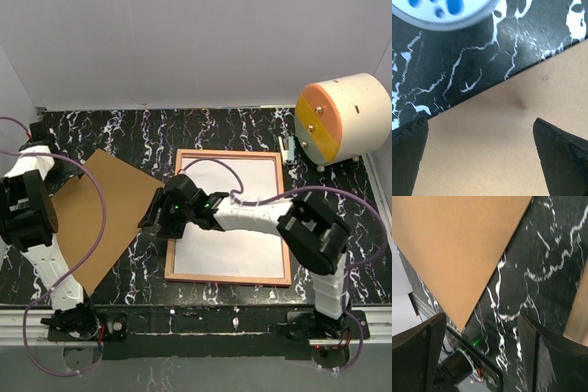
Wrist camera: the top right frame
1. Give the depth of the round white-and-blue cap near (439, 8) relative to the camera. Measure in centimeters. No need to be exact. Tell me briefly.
From the lens, the round white-and-blue cap near (439, 8) is about 7 centimeters away.
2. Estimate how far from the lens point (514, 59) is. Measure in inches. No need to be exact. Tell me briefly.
In this image, the depth of point (514, 59) is roughly 6 inches.
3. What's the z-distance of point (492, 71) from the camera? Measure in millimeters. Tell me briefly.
Relative to the camera, point (492, 71) sits at a depth of 154 millimeters.
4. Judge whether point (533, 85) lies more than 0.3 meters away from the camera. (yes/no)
no
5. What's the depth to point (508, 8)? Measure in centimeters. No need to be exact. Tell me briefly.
From the lens, point (508, 8) is about 14 centimeters away.
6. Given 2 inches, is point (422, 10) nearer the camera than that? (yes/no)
no
